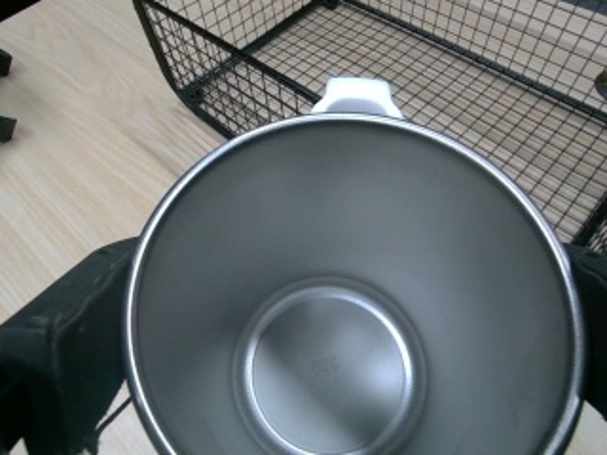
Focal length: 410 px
Pixel column 160, row 78 appears at a camera distance of 38.5 centimetres.
In terms of distance to the camera, between pixel column 35, row 48 and pixel column 232, row 120 the larger belongs to pixel column 35, row 48.
Between pixel column 48, row 145 and pixel column 107, row 237, the one that comes first in depth is pixel column 107, row 237.
From where the picture was taken, pixel column 6, row 90 is about 39.5 centimetres away.
The estimated depth of pixel column 35, row 184 from the camera is 33.0 centimetres.
